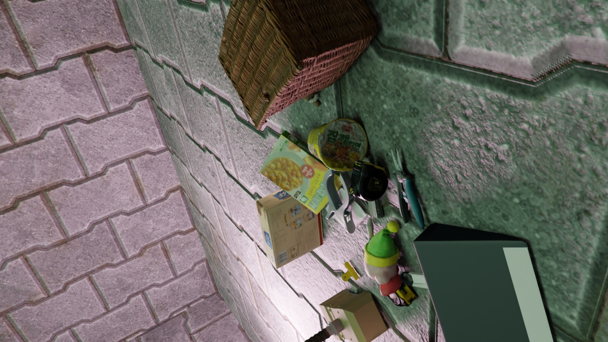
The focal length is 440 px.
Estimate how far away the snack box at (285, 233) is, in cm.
111.9
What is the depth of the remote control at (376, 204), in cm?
85.3
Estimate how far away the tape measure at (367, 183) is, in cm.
79.8
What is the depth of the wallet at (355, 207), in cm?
95.4
